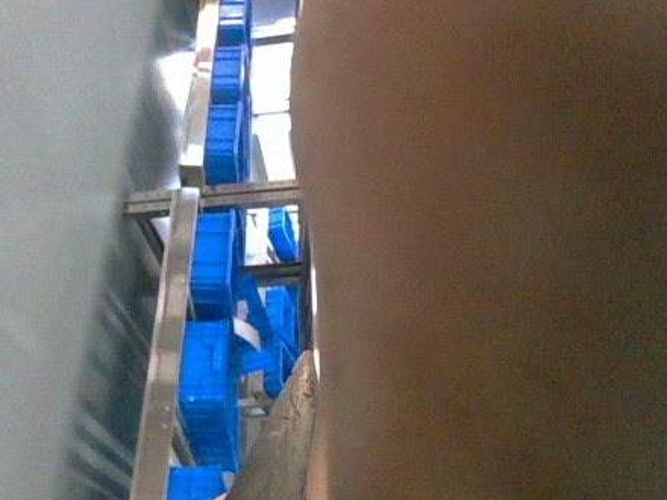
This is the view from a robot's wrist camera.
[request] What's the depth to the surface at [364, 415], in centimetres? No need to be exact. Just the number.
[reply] 7
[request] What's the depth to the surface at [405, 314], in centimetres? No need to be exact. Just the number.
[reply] 6
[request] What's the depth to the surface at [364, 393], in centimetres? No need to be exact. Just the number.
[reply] 7
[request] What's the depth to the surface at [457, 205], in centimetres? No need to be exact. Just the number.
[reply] 5
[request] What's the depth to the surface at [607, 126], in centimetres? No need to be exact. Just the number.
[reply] 5
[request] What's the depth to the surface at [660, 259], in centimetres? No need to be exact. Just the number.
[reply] 5
